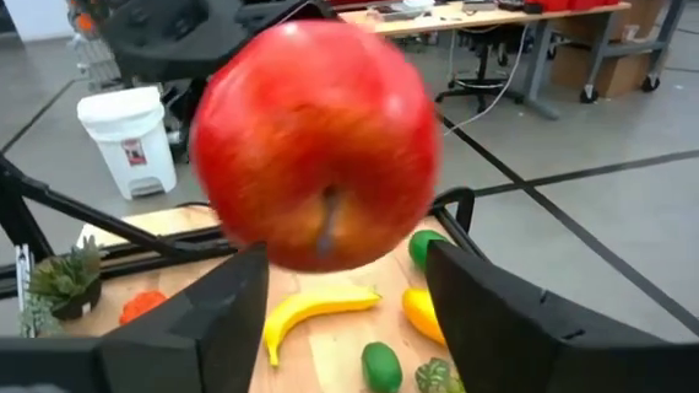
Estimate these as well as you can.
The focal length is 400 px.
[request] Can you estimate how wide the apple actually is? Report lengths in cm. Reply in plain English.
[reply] That'd be about 7.3 centimetres.
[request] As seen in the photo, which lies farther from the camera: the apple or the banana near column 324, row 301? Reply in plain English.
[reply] The banana sits farther back.
